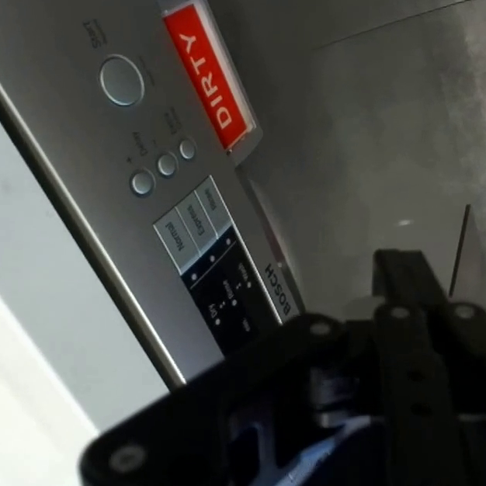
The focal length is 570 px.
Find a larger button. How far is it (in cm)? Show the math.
Location: (123, 85)
Edges: (109, 57), (133, 104)
Size in the image = √((133 - 109)² + (104 - 57)²) = 53 px
True size ≈ 2.1 cm
Depth = focal length × true size / size in the image = 570 × 2.1 / 53 = 22.6 cm
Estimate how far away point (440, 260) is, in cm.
109.6
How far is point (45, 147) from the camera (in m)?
0.215
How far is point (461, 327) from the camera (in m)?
0.122
